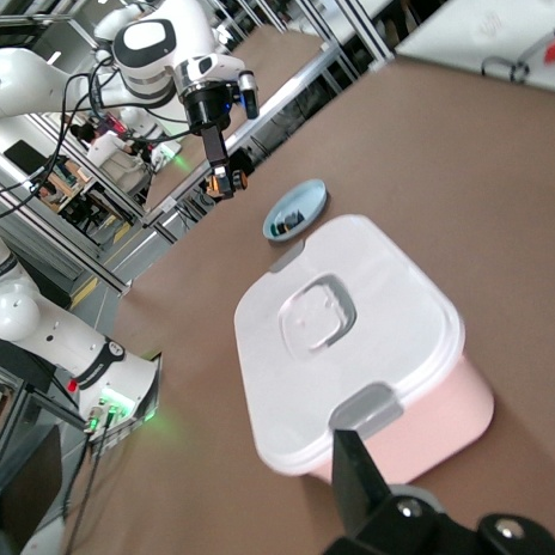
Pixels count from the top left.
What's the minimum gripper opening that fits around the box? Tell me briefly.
Around 237 mm across.
